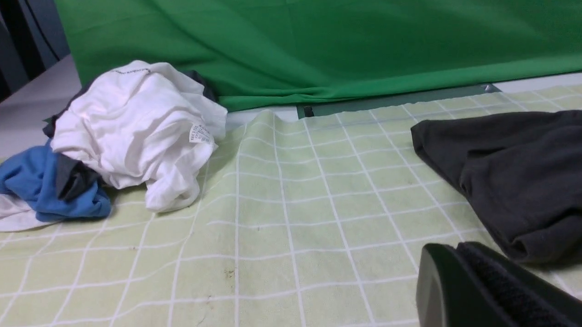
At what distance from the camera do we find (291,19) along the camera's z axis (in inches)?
23.69

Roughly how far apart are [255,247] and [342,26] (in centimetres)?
38.4

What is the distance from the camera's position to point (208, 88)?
627 millimetres

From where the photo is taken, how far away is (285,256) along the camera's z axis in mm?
348

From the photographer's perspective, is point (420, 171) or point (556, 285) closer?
point (556, 285)

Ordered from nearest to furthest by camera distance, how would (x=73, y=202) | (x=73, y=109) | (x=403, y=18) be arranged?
(x=73, y=202)
(x=73, y=109)
(x=403, y=18)

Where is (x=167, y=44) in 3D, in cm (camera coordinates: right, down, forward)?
(-18.3, -17.8, 62.3)

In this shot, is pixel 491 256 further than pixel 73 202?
No

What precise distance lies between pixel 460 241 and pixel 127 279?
0.914 feet

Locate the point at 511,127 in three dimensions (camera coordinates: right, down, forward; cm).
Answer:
(24.9, -4.1, 47.2)

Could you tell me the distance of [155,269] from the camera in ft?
1.15

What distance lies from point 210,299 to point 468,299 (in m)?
0.26

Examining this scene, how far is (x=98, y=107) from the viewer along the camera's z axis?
18.75 inches

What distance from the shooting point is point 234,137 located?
1.835 feet

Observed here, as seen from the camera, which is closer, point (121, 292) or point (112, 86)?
point (121, 292)

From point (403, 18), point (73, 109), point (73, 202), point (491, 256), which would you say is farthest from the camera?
point (403, 18)

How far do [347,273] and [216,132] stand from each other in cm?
27.1

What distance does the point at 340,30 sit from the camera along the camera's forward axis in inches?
24.00

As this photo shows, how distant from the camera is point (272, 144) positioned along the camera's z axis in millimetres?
521

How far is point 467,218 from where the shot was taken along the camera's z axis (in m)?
0.37

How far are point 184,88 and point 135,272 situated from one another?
0.912 ft

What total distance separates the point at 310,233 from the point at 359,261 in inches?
2.15

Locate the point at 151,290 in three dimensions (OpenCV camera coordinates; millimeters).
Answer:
(-108, 99, 322)
